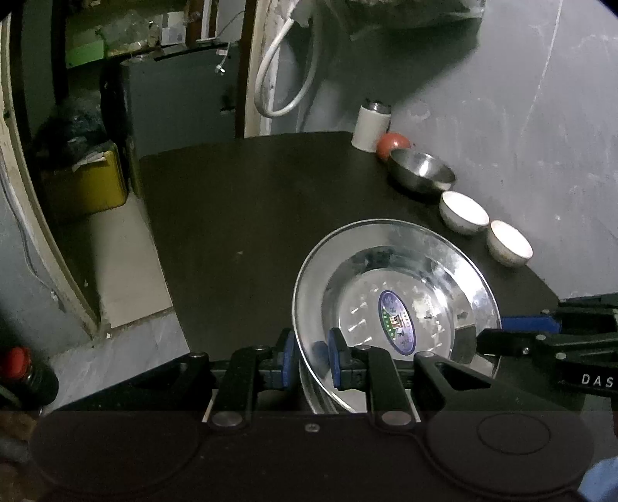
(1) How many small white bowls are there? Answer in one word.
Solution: Two
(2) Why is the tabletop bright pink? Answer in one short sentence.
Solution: The tabletop isn't pink; it's dark brown or black.
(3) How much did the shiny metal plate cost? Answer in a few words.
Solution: Can't tell from the photo.
(4) Would you say pixel (329, 148) or the dark worktop located at (240, 216) is farther from the camera?
Solution: Pixel (329, 148)
(5) Along the viewing direction, how far away is the steel plate located at (394, 294)? Roughly is fine. Don't use digits.
Solution: Two hundred six millimetres
